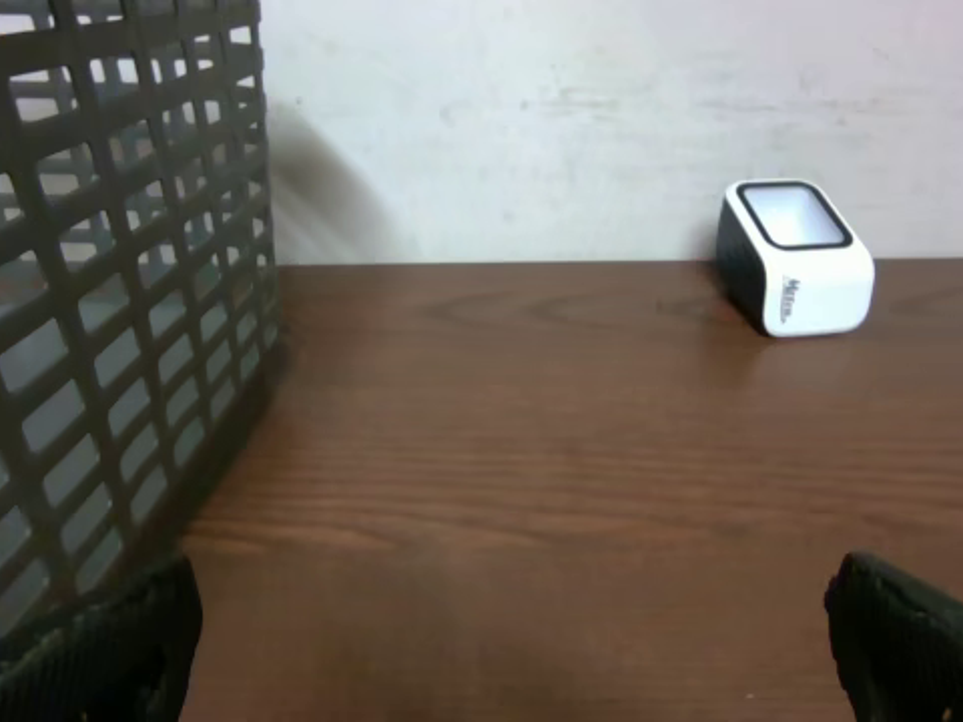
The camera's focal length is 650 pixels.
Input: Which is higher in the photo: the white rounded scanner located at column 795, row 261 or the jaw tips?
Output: The white rounded scanner located at column 795, row 261
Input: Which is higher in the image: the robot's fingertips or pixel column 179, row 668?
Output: The robot's fingertips
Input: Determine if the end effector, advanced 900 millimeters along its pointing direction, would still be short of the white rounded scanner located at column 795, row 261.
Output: No
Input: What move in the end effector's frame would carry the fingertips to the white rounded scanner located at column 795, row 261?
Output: 20.6 centimeters to the right, 6.9 centimeters down, 38.1 centimeters forward
